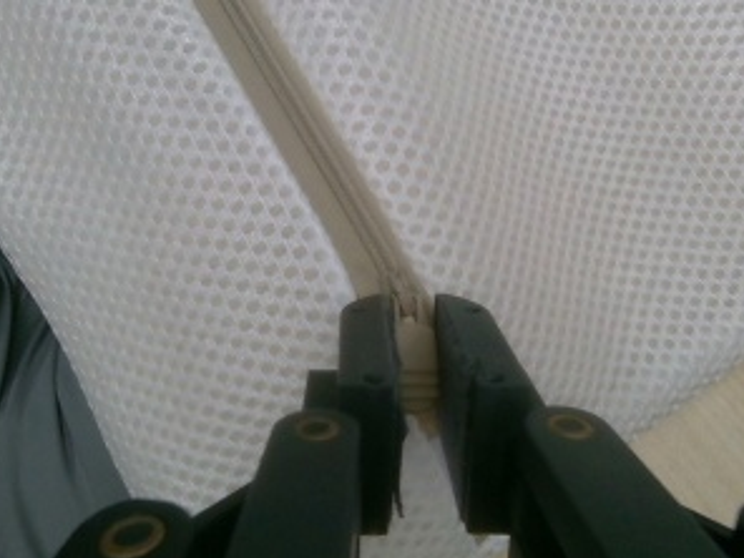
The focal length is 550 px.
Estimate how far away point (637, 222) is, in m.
0.139
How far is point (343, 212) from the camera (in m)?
0.097
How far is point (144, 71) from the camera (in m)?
0.099
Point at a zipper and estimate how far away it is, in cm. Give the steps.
Location: (292, 114)
Endpoints: (317, 215), (368, 188)
Size in the image = √((368 - 317)² + (215 - 188)²) = 58 px
True size ≈ 1.1 cm
Depth = focal length · true size / size in the image = 550 · 1.1 / 58 = 10.4 cm
